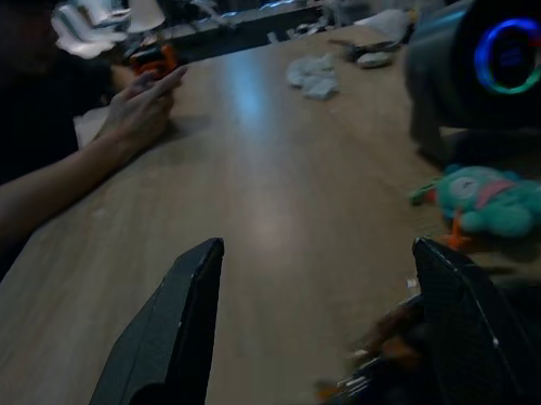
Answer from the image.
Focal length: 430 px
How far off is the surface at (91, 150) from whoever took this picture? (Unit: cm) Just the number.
63.0
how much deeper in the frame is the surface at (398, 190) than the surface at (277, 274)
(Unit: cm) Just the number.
6.2
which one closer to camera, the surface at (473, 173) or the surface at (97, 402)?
surface at (97, 402)
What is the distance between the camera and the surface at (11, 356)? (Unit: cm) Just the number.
37.9
